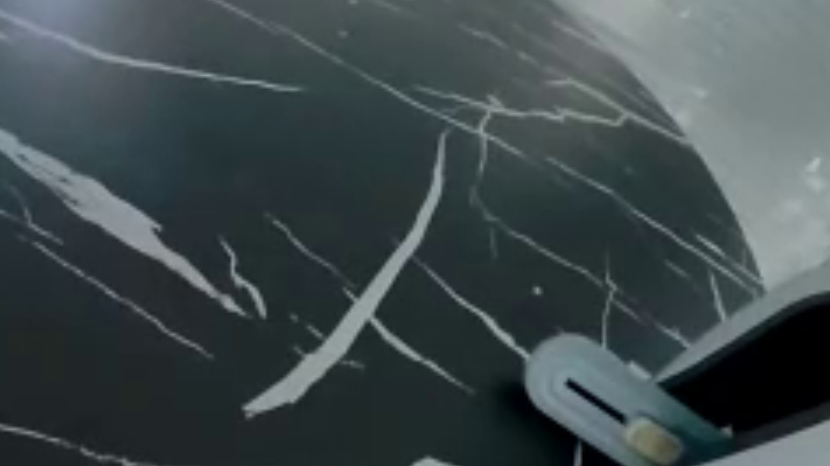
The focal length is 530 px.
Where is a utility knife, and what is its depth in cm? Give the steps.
Pixel: (607, 394)
Edges: (596, 449), (646, 377)
Size in pixels = sqrt((646 - 596)^2 + (449 - 377)^2) = 88 px
Actual size: about 3.0 cm
Depth = focal length * actual size / size in pixels = 530 * 3.0 / 88 = 18.1 cm
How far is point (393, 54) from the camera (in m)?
0.315
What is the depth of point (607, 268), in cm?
26.3
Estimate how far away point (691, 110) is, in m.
0.607
